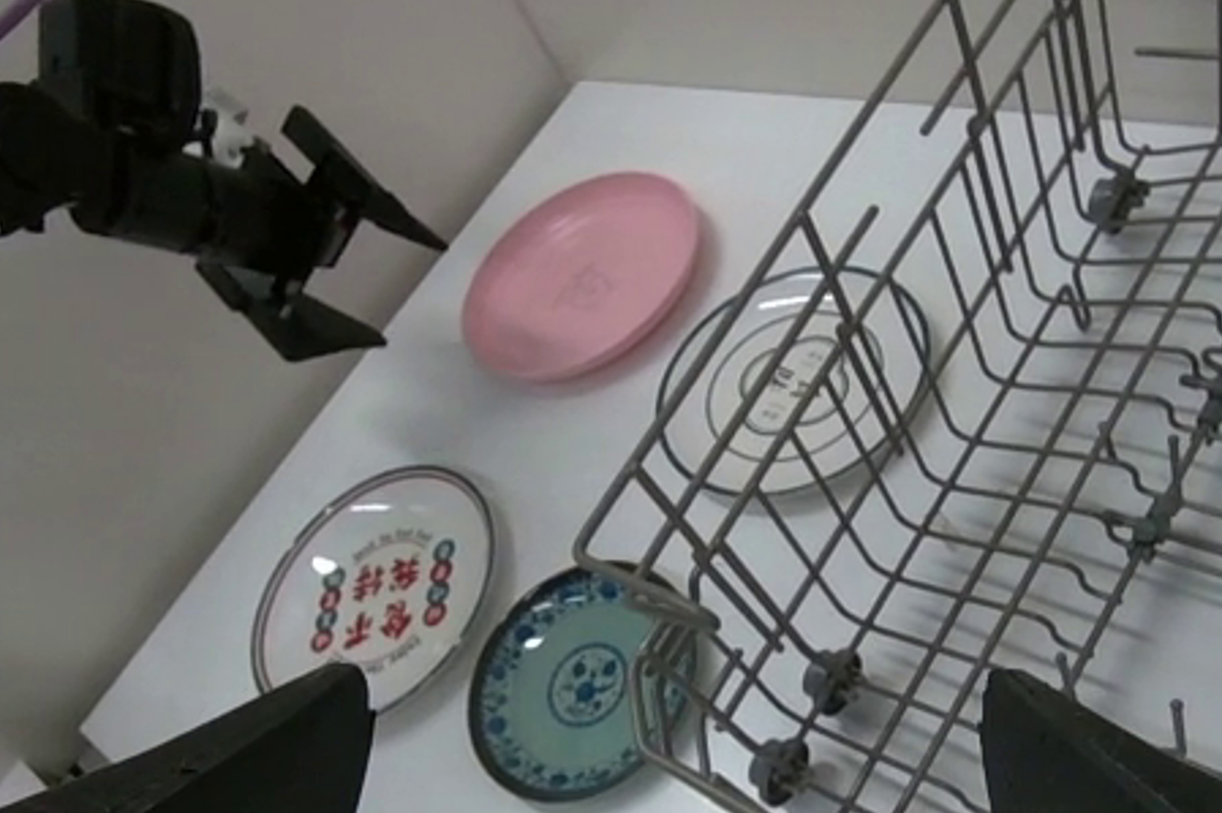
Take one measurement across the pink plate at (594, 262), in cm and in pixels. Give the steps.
True size ≈ 19.7 cm
Edges: (474, 349), (692, 205)
Apparent size = √((692 - 474)² + (349 - 205)²) = 261 px
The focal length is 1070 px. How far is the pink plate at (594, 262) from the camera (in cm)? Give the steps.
Depth = focal length · true size / apparent size = 1070 · 19.7 / 261 = 80.8 cm
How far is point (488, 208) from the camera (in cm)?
92.7
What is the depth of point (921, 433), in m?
0.620
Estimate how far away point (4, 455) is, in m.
0.728
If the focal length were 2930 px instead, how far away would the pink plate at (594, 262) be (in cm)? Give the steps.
Depth = focal length · true size / apparent size = 2930 · 19.7 / 261 = 221.2 cm
